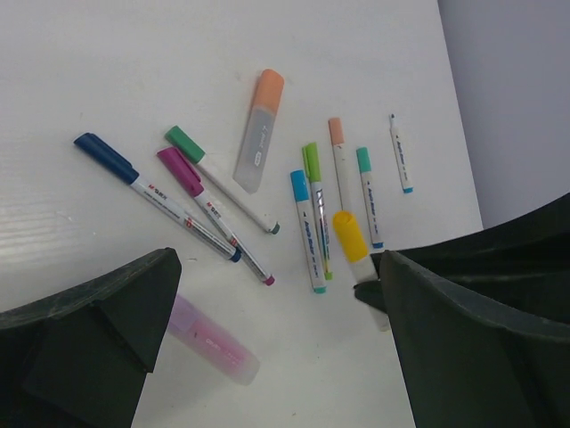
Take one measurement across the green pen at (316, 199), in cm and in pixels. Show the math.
Real span ≈ 13.7 cm
Endpoints: (309, 145), (328, 279)
Apparent span = √((328 - 309)² + (279 - 145)²) = 135 px
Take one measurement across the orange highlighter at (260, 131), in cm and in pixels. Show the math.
Real span ≈ 2.2 cm
Endpoints: (246, 128), (270, 134)
Apparent span = √((270 - 246)² + (134 - 128)²) = 25 px
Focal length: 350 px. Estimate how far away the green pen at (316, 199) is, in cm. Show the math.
Depth = focal length × real span / apparent span = 350 × 13.7 / 135 = 35.5 cm
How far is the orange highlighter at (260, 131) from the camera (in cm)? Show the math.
Depth = focal length × real span / apparent span = 350 × 2.2 / 25 = 30.8 cm
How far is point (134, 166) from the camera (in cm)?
24.3
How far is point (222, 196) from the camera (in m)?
0.287
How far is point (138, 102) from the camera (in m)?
0.250
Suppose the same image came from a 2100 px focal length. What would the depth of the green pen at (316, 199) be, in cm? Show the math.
Depth = focal length × real span / apparent span = 2100 × 13.7 / 135 = 213.1 cm
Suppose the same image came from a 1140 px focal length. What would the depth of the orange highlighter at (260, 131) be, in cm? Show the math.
Depth = focal length × real span / apparent span = 1140 × 2.2 / 25 = 100.3 cm
